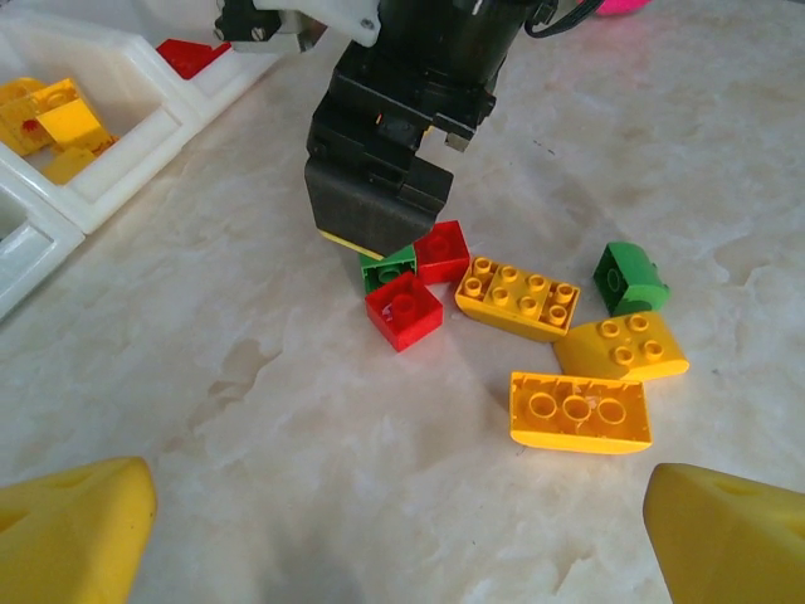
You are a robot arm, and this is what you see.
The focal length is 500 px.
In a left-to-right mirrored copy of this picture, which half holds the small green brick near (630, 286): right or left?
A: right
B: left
B
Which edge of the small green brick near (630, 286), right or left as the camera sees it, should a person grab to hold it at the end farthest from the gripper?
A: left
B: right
B
